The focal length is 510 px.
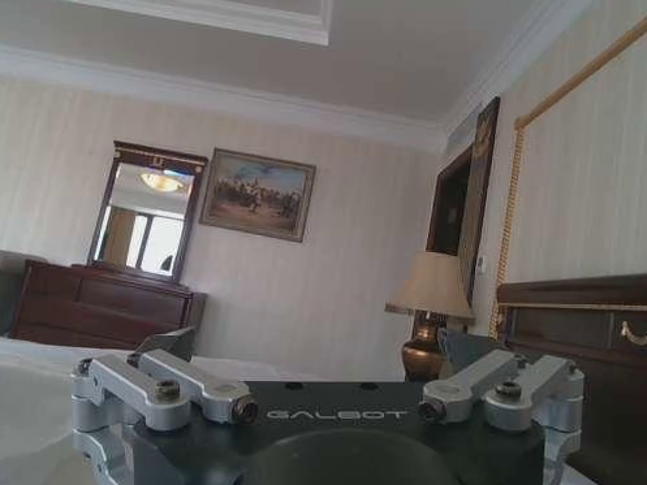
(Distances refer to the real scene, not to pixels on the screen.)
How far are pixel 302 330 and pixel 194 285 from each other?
853mm

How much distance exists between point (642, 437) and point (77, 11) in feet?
11.374

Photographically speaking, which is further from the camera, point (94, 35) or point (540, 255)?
point (94, 35)

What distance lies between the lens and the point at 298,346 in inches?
145.31

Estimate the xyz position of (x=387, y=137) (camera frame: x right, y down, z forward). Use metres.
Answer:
(0.482, -0.807, 3.900)

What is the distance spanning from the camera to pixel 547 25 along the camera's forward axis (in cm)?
226.4

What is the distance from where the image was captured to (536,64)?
7.633ft

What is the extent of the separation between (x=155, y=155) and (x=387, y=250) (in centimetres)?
185.9

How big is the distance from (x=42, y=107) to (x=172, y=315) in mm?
2032

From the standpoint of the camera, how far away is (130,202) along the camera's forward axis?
3.722 metres

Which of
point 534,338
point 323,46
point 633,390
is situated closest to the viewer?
point 633,390

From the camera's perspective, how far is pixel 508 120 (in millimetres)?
2569

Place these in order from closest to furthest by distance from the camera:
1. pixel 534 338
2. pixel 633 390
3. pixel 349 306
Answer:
1. pixel 633 390
2. pixel 534 338
3. pixel 349 306

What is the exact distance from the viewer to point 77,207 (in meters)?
3.726

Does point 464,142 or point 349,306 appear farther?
point 349,306

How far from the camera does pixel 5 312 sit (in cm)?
333.6

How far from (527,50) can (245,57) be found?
1.742 metres

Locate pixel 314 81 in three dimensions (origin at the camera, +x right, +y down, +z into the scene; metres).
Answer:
(-0.066, -1.122, 3.500)

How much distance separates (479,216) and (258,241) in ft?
5.518

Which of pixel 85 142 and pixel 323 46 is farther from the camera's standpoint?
pixel 85 142

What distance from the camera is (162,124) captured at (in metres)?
3.831

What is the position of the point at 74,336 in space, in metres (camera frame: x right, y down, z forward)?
(-1.580, 0.596, 3.176)

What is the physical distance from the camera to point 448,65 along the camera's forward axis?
9.804 feet
